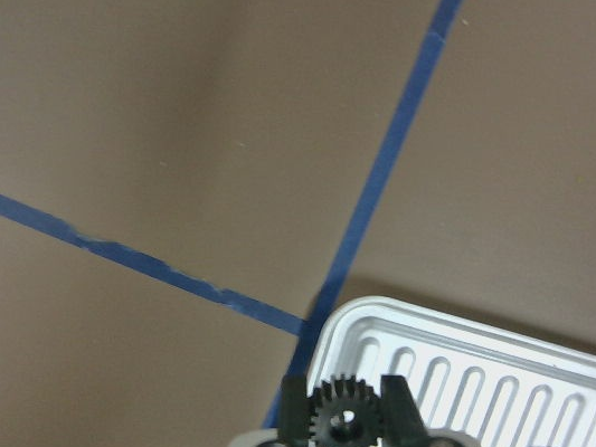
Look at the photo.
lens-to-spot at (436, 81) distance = 25.9 cm
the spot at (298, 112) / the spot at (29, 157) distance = 13.4 cm
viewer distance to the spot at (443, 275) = 27.4 cm
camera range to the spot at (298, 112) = 25.9 cm
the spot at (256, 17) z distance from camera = 25.1 cm
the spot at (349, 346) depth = 27.6 cm
